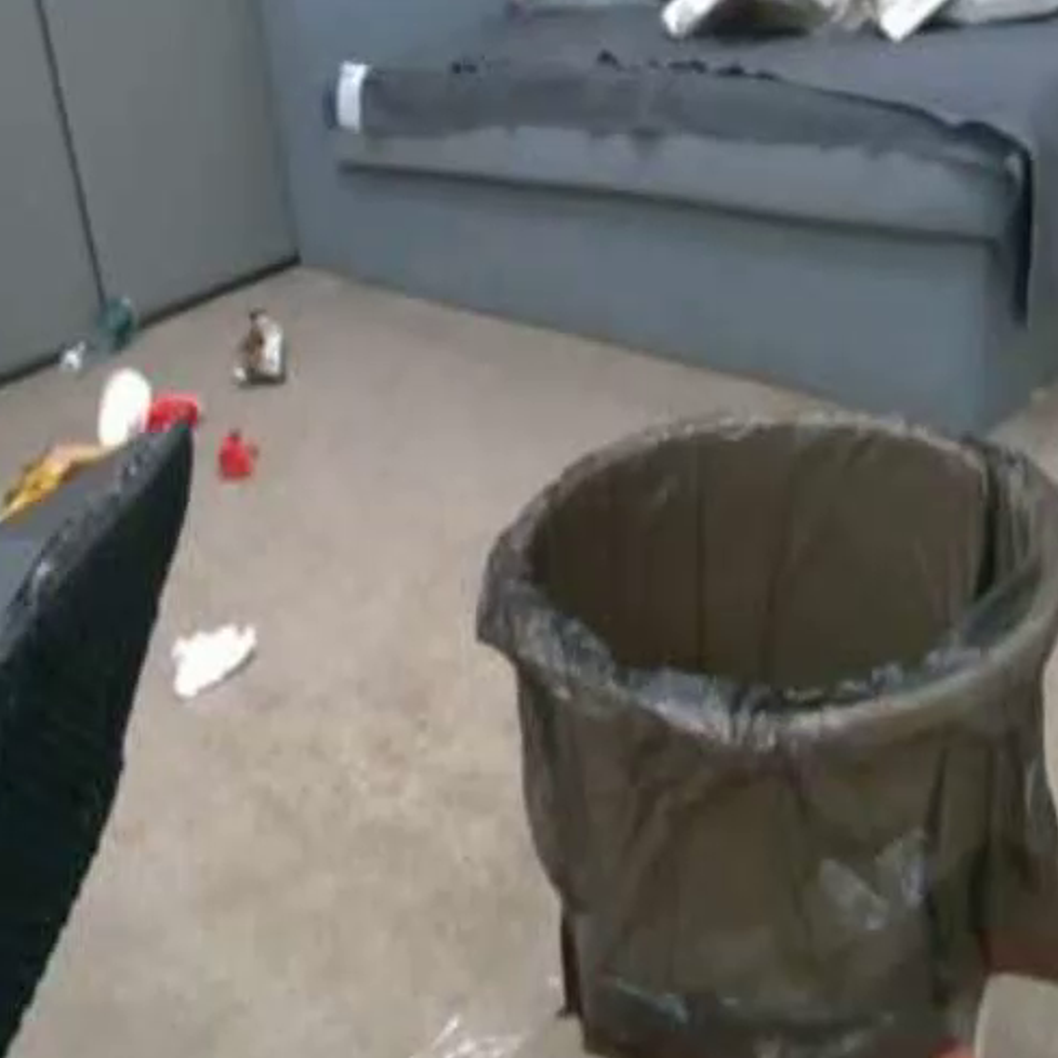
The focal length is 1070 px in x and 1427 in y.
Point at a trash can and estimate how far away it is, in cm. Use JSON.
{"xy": [779, 630], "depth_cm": 62.6}
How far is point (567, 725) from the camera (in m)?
0.44
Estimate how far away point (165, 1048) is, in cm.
66.8
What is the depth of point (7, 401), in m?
1.76
